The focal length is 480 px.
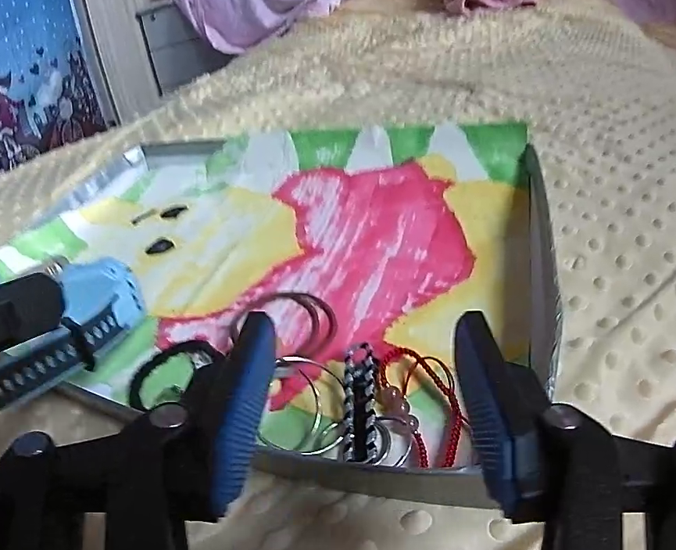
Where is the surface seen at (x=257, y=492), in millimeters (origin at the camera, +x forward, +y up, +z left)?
(171, -85, 31)

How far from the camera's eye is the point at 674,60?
646mm

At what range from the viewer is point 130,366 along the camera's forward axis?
0.233 metres

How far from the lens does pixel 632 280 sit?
222 mm

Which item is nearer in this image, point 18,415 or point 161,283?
point 18,415

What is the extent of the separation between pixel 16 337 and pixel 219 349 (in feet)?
0.395

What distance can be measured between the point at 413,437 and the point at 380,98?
414mm

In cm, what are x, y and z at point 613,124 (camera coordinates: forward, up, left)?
(36.5, 12.8, -24.8)

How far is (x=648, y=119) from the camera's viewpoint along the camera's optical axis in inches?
14.26

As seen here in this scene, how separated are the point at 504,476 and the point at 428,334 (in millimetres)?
151

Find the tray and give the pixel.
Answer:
(543,267)

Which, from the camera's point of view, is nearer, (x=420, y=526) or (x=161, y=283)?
(x=420, y=526)

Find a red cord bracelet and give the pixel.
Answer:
[425, 378]

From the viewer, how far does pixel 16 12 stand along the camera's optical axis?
2.634 feet

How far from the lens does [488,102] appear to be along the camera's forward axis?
0.441m

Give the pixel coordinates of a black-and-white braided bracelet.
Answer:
[359,401]

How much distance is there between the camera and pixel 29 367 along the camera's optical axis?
0.562 ft

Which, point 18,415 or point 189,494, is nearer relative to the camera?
point 189,494

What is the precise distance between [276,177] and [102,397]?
0.231 meters

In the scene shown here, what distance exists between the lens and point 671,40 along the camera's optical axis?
745mm
